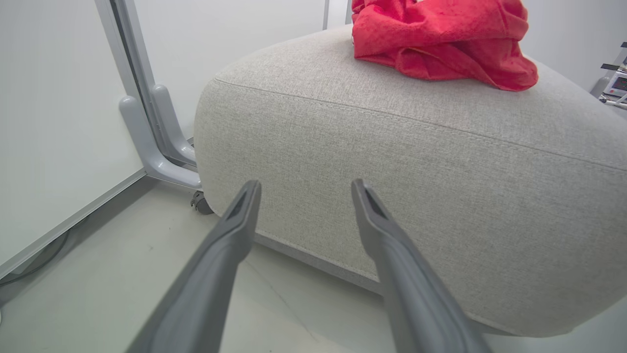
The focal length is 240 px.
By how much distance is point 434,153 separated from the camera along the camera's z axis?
22.2 centimetres

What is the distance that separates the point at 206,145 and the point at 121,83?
0.29 meters

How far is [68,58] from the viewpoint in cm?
36.0

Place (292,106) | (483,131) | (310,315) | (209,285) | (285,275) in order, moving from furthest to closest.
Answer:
(285,275) → (310,315) → (292,106) → (483,131) → (209,285)

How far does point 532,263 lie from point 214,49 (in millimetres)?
784

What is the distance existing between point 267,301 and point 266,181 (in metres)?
0.24

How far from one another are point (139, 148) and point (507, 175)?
25.55 inches

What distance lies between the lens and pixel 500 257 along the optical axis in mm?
231

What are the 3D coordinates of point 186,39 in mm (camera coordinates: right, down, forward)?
(-309, -334, 562)

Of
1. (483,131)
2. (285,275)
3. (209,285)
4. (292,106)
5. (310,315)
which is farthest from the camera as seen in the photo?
(285,275)

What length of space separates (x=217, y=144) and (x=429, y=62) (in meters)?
0.27

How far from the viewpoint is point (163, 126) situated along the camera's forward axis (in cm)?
56.8

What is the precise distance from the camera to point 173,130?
59.4cm

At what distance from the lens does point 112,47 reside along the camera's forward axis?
1.370 feet

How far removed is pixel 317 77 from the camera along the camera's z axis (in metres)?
0.27

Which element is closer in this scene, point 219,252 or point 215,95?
point 219,252

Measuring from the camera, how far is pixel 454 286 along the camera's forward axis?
274mm

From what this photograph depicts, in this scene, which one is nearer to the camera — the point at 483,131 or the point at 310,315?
the point at 483,131

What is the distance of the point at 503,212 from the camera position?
0.697 feet

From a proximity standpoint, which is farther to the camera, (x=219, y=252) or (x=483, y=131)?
(x=483, y=131)

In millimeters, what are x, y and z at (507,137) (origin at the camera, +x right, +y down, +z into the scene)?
(173, -35, 207)

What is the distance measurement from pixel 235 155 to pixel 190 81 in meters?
0.44

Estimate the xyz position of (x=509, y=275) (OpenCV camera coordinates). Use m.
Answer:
(0.197, 0.099, 0.236)
